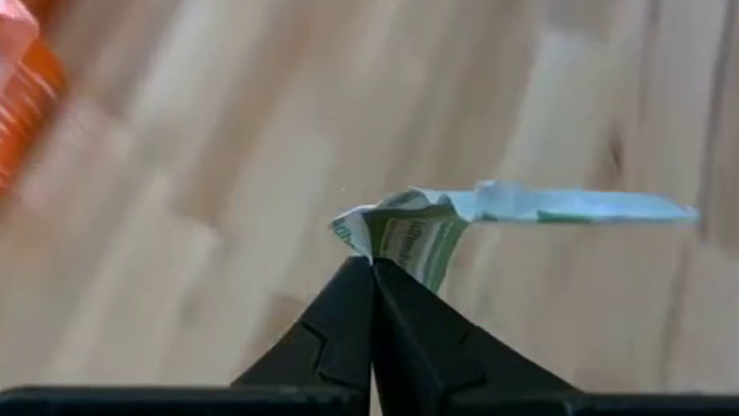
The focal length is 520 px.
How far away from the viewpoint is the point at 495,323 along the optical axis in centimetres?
25.0

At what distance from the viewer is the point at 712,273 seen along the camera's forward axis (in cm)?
25.0

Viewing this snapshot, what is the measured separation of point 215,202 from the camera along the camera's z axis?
28.3 centimetres

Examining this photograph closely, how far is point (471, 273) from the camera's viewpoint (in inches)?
10.17

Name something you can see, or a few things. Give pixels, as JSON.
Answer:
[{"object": "strip", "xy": [591, 207]}]

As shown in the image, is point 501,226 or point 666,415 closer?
point 666,415

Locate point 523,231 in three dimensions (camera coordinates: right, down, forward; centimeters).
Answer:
(7.6, 1.1, 26.4)

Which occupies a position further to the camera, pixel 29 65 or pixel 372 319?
pixel 29 65

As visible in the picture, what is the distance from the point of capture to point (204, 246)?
27.5 cm

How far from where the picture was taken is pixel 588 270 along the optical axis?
0.26 m

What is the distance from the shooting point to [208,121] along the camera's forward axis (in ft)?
0.99

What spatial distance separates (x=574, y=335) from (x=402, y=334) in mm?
195

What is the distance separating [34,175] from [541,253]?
0.973ft

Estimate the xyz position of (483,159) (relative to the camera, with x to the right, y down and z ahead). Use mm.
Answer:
(60, -26, 279)

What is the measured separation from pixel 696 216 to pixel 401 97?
6.22 inches

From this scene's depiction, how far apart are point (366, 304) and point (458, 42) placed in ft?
0.83

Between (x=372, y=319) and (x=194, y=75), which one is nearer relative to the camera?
(x=372, y=319)

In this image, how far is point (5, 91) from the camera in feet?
0.89
